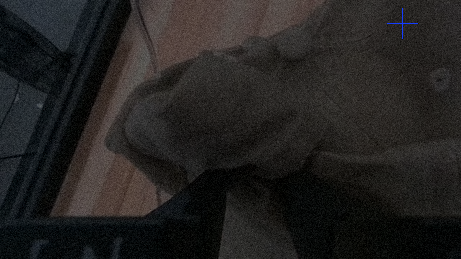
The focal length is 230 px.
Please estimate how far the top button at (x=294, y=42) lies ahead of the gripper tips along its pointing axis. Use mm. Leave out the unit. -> 25
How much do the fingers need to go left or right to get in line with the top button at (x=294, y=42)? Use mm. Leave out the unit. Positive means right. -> 20
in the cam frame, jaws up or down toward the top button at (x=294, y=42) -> up
